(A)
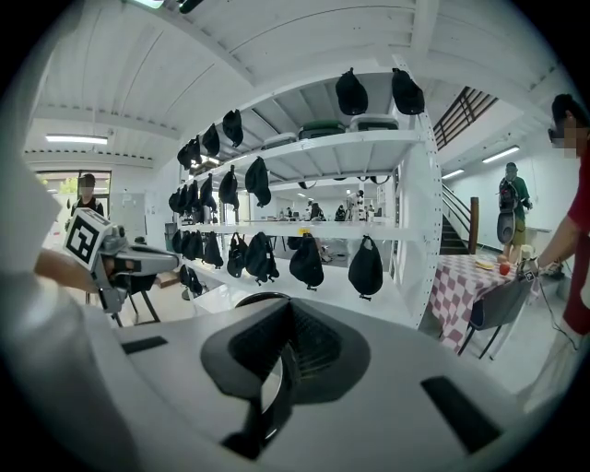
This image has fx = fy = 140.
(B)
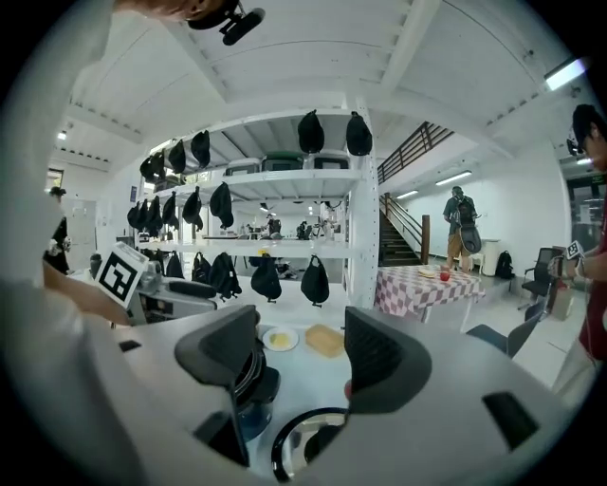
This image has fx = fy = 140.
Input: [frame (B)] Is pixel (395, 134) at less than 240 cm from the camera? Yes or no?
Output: No
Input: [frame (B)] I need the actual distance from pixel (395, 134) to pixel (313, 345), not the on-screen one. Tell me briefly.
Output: Pixel (395, 134) and pixel (313, 345) sit about 516.0 cm from each other.
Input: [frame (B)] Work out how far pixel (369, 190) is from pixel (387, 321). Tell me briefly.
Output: The 3D distance between pixel (369, 190) and pixel (387, 321) comes to 76.6 cm.
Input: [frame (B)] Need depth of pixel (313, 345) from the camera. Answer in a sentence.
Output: Seen from the camera, pixel (313, 345) lies at a depth of 48.6 cm.
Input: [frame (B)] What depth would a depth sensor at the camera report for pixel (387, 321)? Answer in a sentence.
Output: As far as I can tell, pixel (387, 321) is 6.2 cm from the camera.
